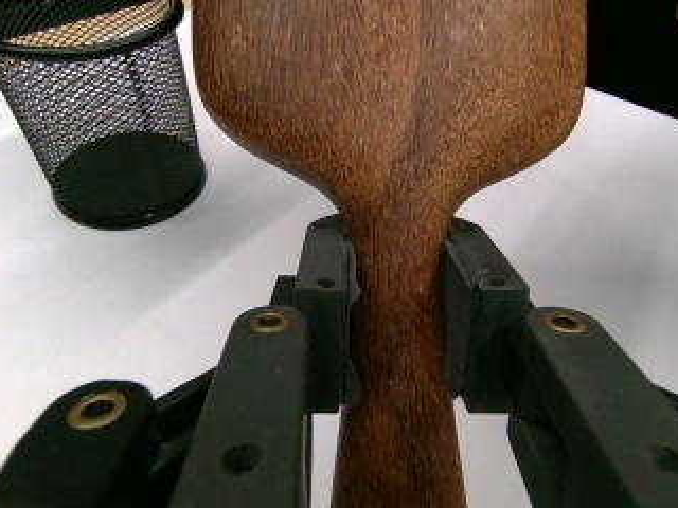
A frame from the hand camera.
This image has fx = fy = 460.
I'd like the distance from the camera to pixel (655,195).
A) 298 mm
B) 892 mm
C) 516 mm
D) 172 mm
A) 298 mm
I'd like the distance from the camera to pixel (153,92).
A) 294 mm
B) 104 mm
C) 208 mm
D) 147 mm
C) 208 mm
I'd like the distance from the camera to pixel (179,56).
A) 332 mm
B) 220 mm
B) 220 mm
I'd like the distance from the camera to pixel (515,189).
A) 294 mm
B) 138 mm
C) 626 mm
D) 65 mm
A) 294 mm
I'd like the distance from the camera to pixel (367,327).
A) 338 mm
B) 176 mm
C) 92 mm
C) 92 mm
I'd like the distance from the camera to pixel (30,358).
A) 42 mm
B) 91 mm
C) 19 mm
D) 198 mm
D) 198 mm
